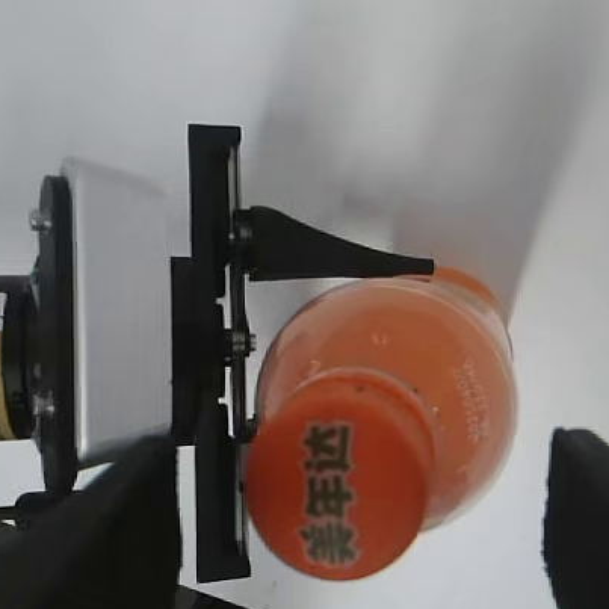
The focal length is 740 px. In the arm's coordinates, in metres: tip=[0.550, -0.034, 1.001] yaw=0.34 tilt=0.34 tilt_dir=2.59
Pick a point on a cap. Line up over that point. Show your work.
Cap: at (337, 496)
Where the gripper would land: (365, 490)
Error right in the picture ≈ -0.002 m
Error up in the picture ≈ 0.003 m
Picture right, in the arm's axes = (cos(yaw), sin(yaw)) = (cos(0.34), sin(0.34)) = (0.943, 0.333)
Picture up, in the arm's axes = (-sin(yaw), cos(yaw)) = (-0.333, 0.943)
Move = error right · picture right + error up · picture up = -0.002 · (0.943, 0.333) + 0.003 · (-0.333, 0.943) = (-0.003, 0.002) m
New position = tip + move = (0.550, -0.034) + (-0.003, 0.002) = (0.547, -0.032) m
Distance to move = √((-0.003)² + 0.002²) = 0.004 m
Already lined up (within 0.02 m)? 0.004 < 0.02, so yes
